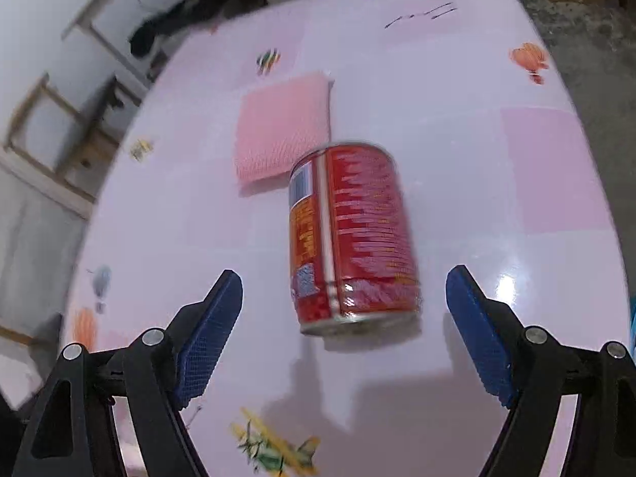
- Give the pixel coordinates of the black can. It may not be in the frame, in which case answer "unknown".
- unknown
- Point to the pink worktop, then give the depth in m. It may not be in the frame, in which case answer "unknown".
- column 524, row 173, 0.183 m
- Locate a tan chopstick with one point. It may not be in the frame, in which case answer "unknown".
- unknown
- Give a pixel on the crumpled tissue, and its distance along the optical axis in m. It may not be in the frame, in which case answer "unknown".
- unknown
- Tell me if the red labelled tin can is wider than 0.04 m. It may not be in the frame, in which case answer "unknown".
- yes
